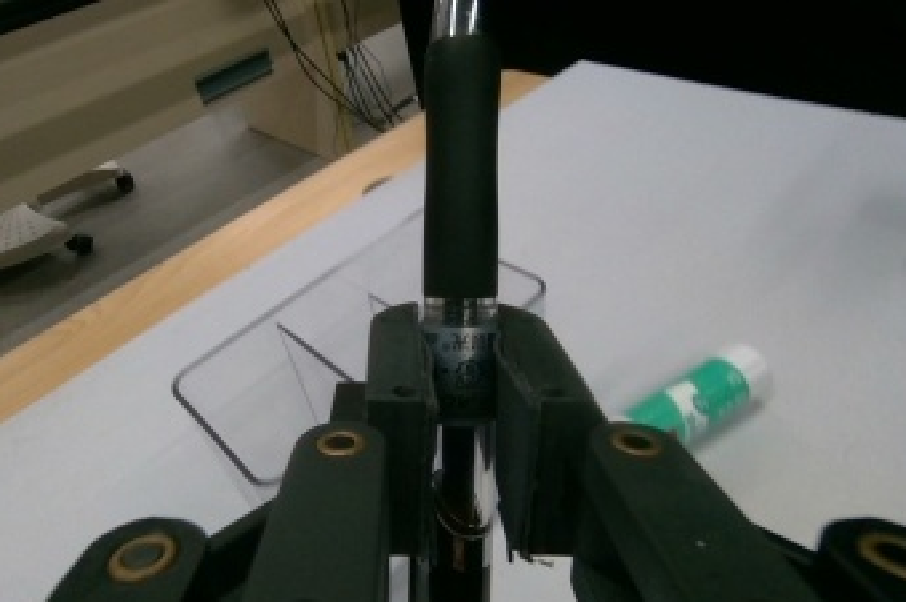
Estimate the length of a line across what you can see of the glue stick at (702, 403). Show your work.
Real size ≈ 2.5 cm
Endpoints: (685, 375), (717, 427)
Size in the image = √((717 − 685)² + (427 − 375)²) = 61 px
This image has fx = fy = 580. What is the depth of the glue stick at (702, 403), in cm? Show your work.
Depth = focal length × real size ÷ size in the image = 580 × 2.5 ÷ 61 = 23.8 cm
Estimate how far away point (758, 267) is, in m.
0.328
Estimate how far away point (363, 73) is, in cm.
177.2
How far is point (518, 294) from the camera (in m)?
0.228
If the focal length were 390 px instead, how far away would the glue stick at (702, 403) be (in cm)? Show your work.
Depth = focal length × real size ÷ size in the image = 390 × 2.5 ÷ 61 = 16.0 cm
